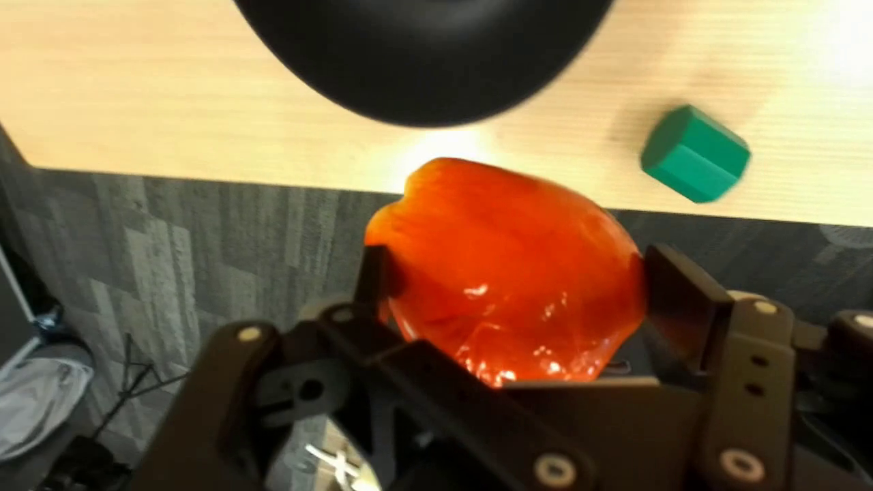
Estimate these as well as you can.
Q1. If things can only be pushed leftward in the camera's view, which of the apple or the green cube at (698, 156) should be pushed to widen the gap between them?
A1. The apple

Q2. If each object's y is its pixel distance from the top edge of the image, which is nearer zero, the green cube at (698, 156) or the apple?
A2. The green cube

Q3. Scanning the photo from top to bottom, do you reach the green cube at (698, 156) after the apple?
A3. No

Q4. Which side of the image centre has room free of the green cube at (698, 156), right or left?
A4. Left

